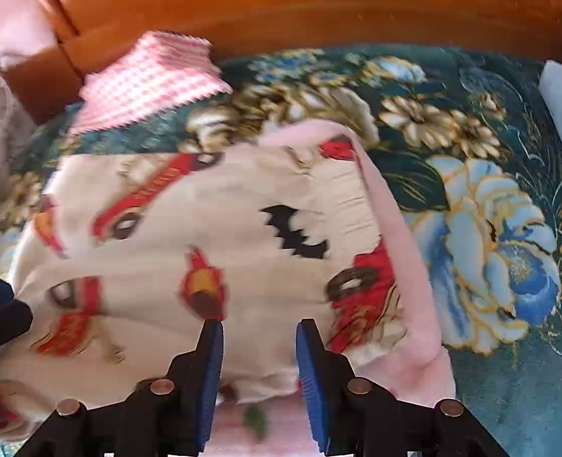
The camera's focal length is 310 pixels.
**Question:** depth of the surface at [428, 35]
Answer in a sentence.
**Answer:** The surface at [428, 35] lies at roughly 0.412 metres from the camera.

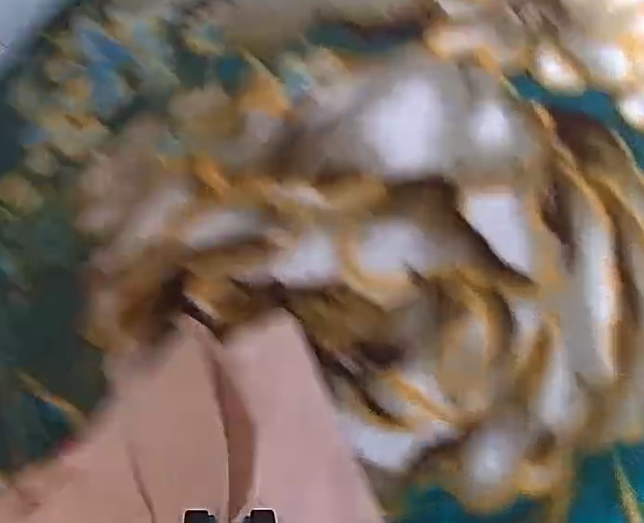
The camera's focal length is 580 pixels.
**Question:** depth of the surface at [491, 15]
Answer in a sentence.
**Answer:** The surface at [491, 15] lies at roughly 0.205 metres from the camera.

